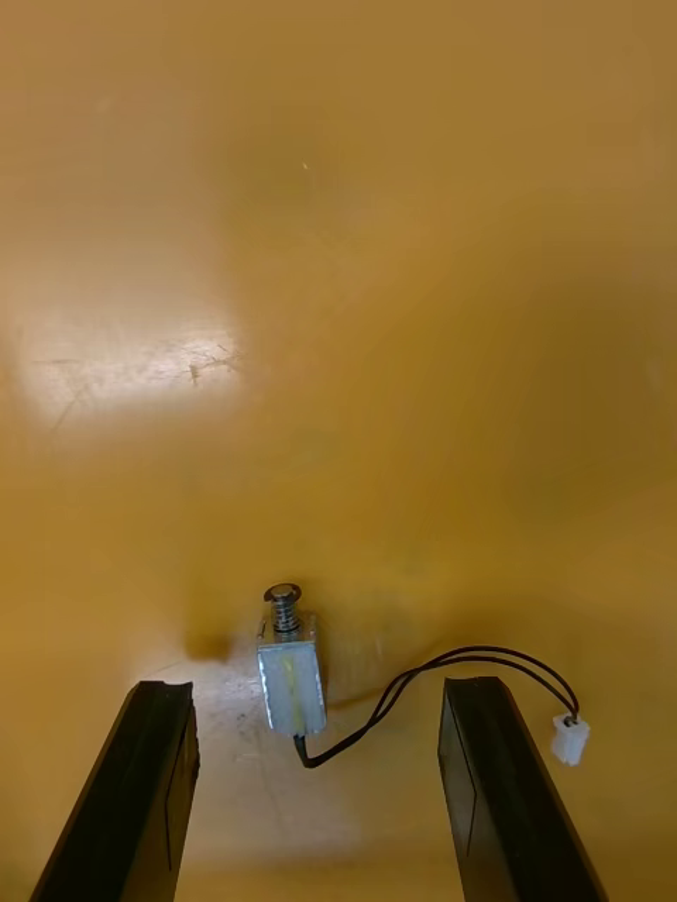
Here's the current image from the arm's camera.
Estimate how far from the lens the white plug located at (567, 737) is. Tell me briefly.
It's 11.1 centimetres away.

